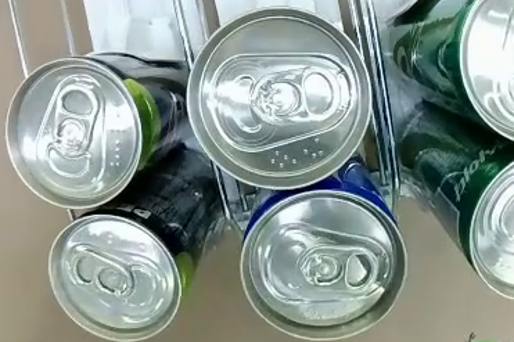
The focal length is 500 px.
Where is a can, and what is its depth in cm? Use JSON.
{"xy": [280, 89], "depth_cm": 13.4}
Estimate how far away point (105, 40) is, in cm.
25.7
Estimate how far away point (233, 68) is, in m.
0.13
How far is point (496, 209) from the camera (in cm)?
14.4
